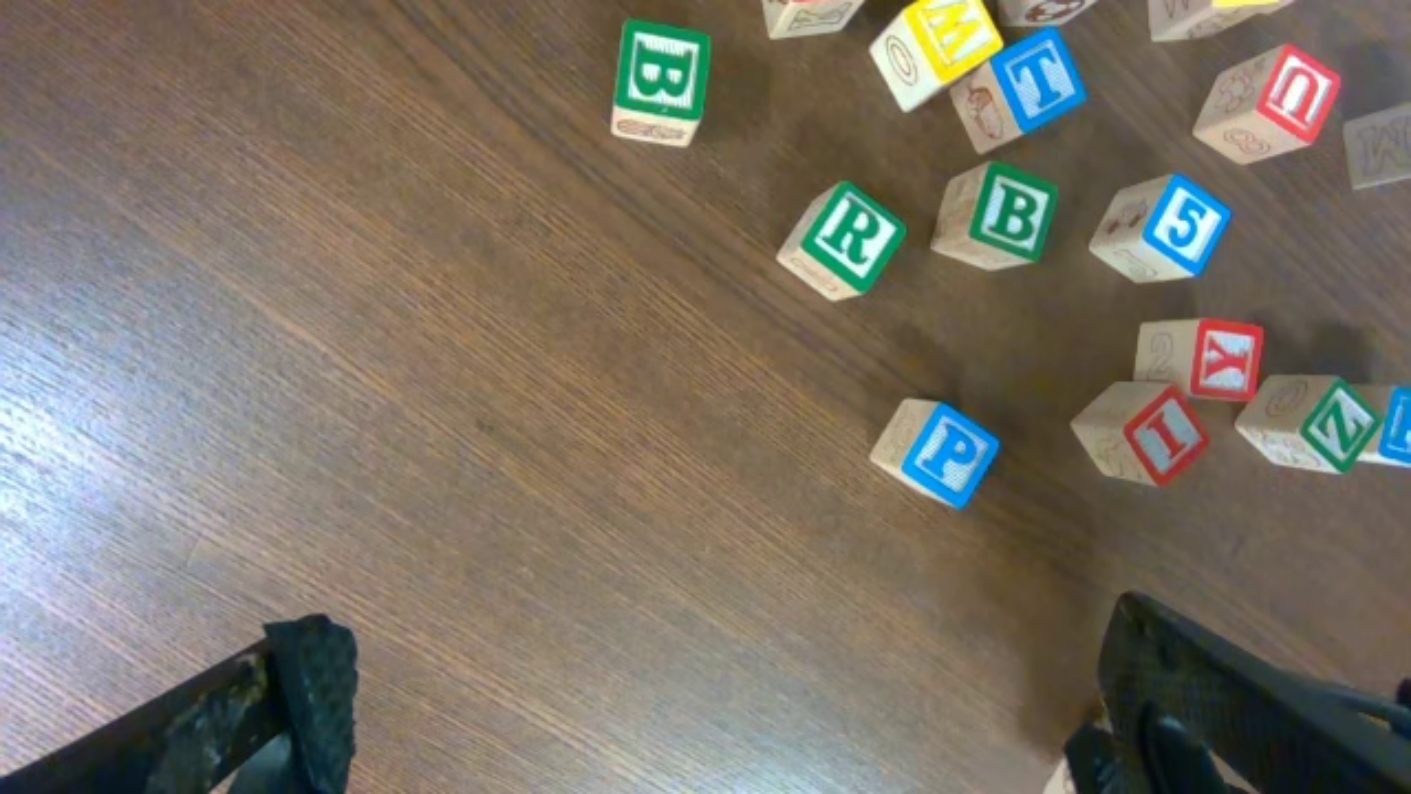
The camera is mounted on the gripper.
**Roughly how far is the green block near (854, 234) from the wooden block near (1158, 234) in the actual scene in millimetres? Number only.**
123

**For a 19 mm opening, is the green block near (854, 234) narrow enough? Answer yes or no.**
No.

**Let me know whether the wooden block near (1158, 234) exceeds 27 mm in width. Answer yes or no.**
Yes.

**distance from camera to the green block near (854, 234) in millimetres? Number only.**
255

